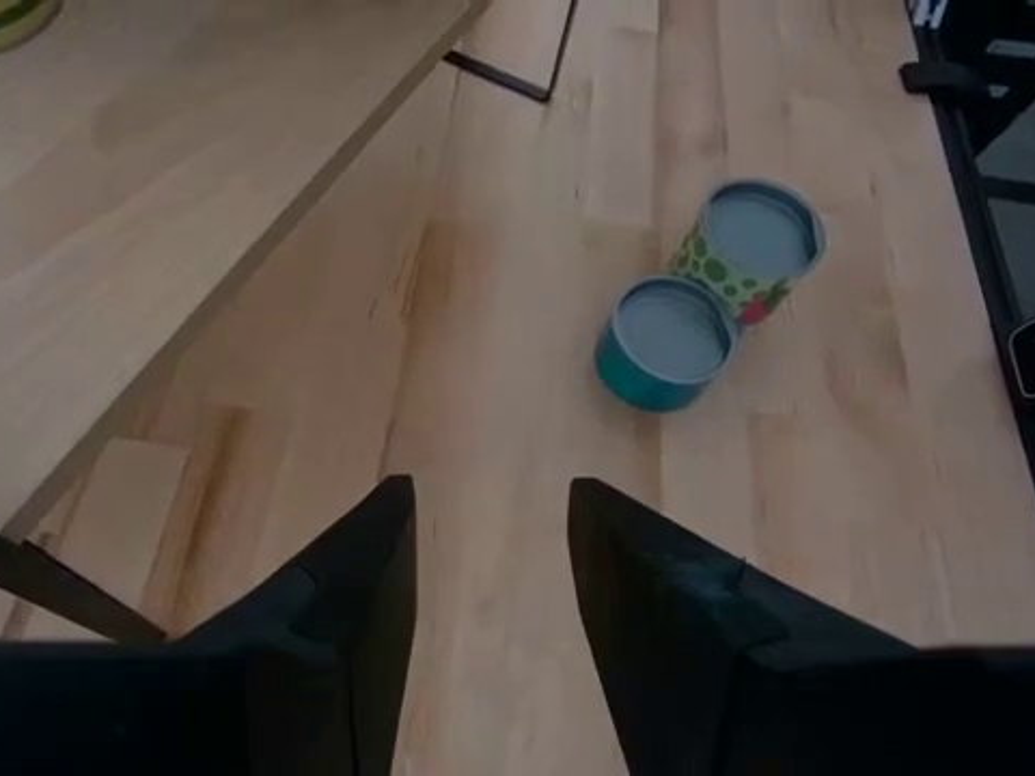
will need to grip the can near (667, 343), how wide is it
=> The can near (667, 343) measures 2.9 inches across.
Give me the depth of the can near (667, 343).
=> The picture puts the can near (667, 343) at a depth of 13.8 inches.
